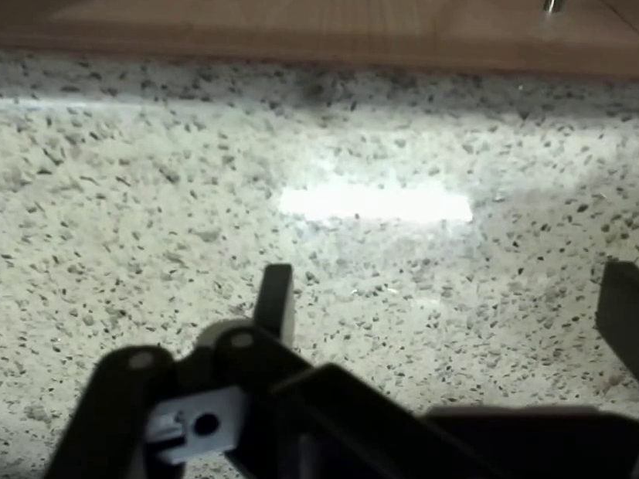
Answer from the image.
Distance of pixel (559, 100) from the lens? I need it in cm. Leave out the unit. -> 17.6
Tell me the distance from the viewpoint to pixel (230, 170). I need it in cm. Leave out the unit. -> 18.9
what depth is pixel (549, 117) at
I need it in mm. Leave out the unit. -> 175
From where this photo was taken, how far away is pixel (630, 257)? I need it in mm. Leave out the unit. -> 207
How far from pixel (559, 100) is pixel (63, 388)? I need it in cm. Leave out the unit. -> 23.7
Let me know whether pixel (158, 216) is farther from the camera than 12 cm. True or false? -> true
